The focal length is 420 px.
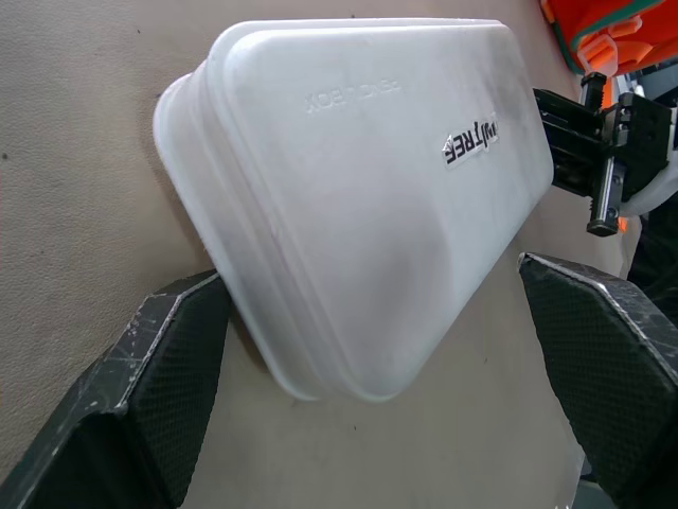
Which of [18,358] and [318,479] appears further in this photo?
[318,479]

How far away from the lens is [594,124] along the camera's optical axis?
224mm

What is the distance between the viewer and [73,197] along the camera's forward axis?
8.2cm

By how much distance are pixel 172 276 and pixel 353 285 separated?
0.041 m

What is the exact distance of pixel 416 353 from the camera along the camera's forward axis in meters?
0.098

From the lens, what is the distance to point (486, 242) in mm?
135

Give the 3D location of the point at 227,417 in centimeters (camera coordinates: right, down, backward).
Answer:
(-2.6, 3.7, -9.5)

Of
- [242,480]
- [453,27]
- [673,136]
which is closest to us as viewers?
[242,480]

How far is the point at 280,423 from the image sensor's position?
106 mm

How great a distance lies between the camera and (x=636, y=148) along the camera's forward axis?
201 mm

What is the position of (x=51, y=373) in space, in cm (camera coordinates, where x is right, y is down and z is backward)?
(-5.2, 2.1, -7.4)

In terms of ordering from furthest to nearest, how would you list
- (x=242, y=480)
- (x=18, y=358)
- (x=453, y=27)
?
(x=453, y=27) > (x=242, y=480) > (x=18, y=358)

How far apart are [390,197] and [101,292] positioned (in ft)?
0.216

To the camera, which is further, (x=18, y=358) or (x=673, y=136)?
(x=673, y=136)

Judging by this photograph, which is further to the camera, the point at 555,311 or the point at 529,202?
the point at 529,202

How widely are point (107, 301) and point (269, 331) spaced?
0.033 metres

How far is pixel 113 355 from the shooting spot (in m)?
0.063

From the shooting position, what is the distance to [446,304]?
0.365 feet

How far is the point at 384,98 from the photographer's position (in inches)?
4.17

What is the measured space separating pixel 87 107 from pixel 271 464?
0.091 metres

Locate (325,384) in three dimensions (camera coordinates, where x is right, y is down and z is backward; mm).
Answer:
(-3, 27, -89)

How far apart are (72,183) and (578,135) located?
0.231m

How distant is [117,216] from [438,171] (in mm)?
83
